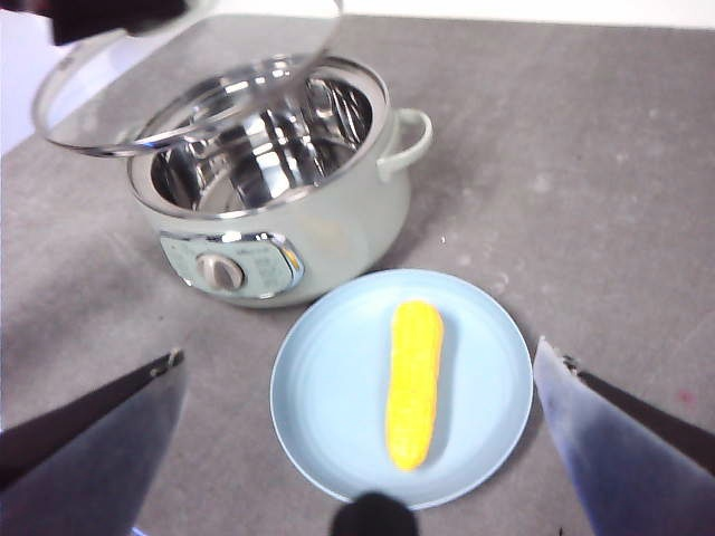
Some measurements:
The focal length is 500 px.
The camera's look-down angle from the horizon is 48 deg.
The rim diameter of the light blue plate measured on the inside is 19.0 cm.
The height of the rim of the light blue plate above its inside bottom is 1.8 cm.
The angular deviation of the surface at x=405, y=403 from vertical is 86 deg.
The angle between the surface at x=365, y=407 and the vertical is 89 deg.
